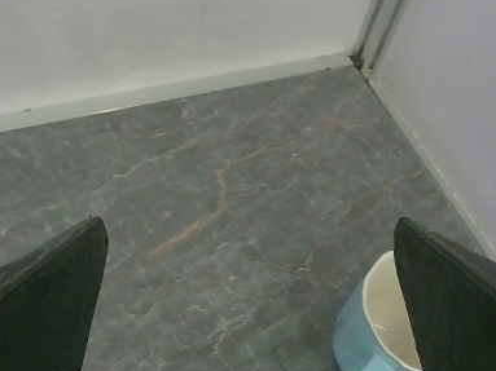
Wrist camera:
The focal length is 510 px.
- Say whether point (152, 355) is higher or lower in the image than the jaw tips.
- Lower
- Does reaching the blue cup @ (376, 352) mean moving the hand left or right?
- Right
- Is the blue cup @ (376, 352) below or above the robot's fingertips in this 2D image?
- Below
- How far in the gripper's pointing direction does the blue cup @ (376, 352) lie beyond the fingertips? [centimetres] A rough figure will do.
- ~3 cm
